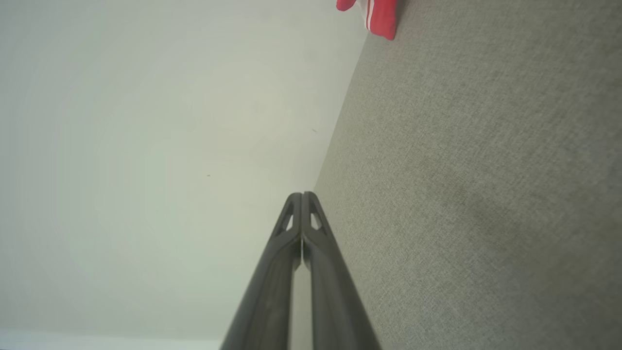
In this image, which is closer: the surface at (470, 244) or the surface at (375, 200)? the surface at (470, 244)
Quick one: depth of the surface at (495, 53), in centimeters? 15.1cm
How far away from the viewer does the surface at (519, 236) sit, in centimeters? 12.1cm
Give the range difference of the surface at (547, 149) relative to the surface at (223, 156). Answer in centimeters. -49.3cm
